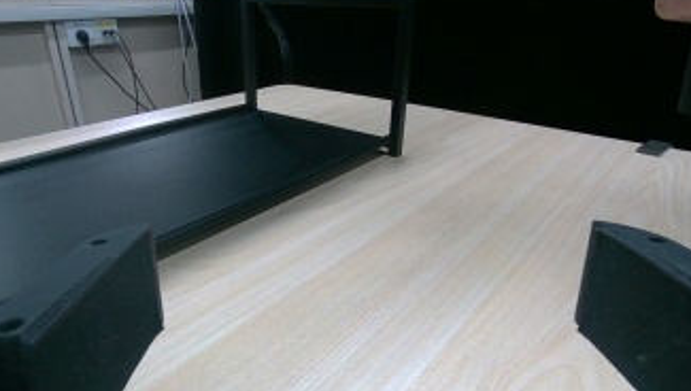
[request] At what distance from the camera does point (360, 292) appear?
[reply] 23.5 cm
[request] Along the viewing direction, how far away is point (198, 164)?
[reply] 39.0 cm
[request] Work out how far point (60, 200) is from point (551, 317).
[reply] 32.1 cm
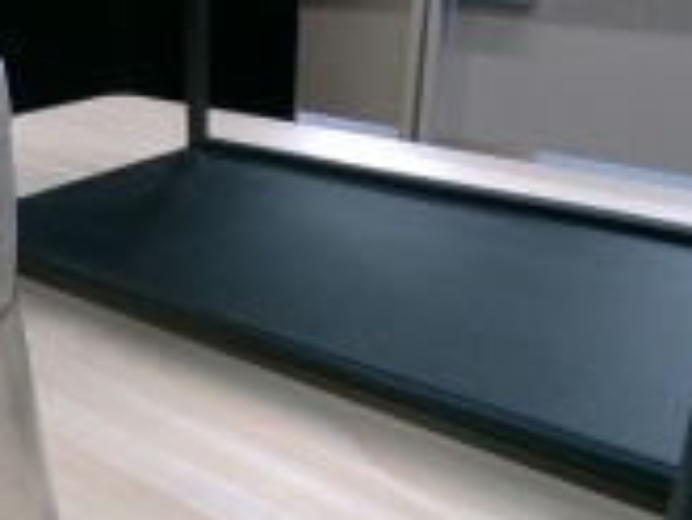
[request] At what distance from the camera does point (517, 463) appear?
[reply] 27.7 cm
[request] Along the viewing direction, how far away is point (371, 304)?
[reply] 35.8 cm
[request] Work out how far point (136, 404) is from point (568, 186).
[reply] 32.8 cm
